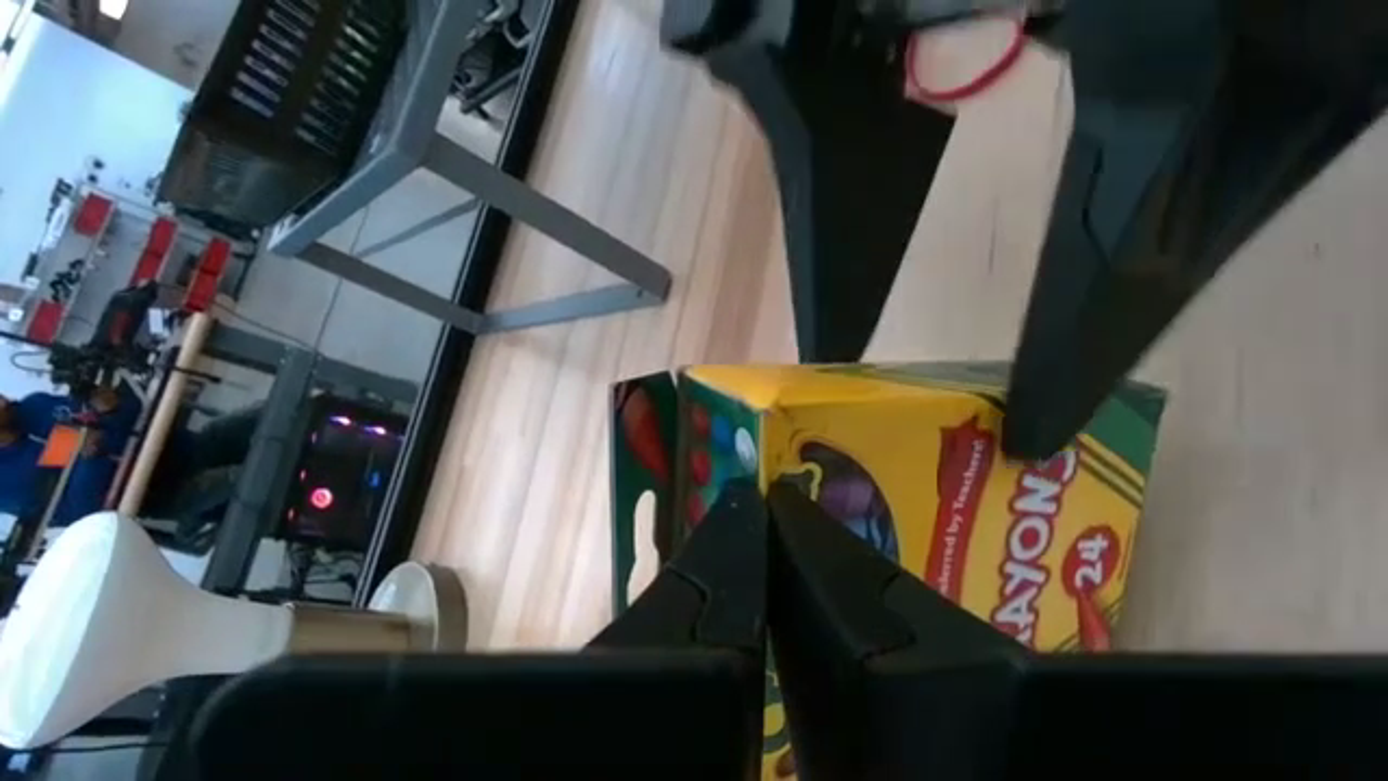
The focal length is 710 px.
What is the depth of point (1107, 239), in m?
0.103
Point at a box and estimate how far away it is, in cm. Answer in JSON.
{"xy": [1009, 532], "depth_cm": 12.6}
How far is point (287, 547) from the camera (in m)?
2.285
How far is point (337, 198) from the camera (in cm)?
30.0
